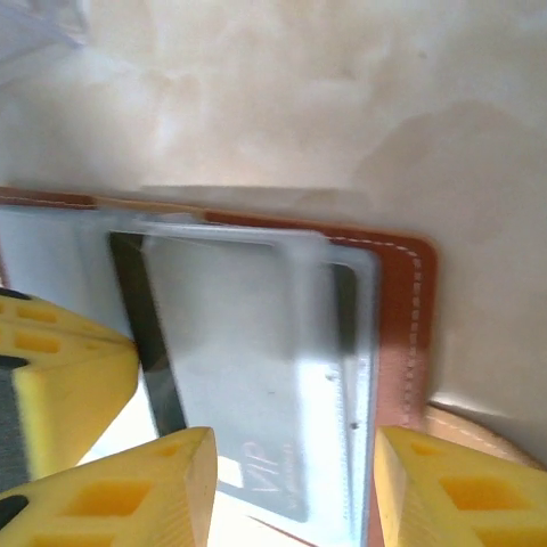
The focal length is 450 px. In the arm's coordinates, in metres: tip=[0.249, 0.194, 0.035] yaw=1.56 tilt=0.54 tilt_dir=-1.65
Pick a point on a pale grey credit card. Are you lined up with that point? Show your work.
Pale grey credit card: pixel (259, 377)
Going straight down, the gripper lands at: (338, 393)
Offset right in the image ≈ -0.022 m
Offset up in the image ≈ -0.001 m
Image right, in the arm's axes = (cos(yaw), sin(yaw)) = (cos(1.56), sin(1.56)) = (0.011, 1.000)
Image up, in the arm's axes = (-sin(yaw), cos(yaw)) = (-1.000, 0.011)
Move = offset right × image right + offset up × image up = -0.022 × (0.011, 1.000) + (-0.001) × (-1.000, 0.011) = (0.001, -0.022) m
Target = tip + move = (0.249, 0.194) + (0.001, -0.022) = (0.250, 0.172) m
Length of the move = √(0.001² + (-0.022)²) = 0.022 m
Lined up (within 0.02 m)? 0.022 ≥ 0.02, so no
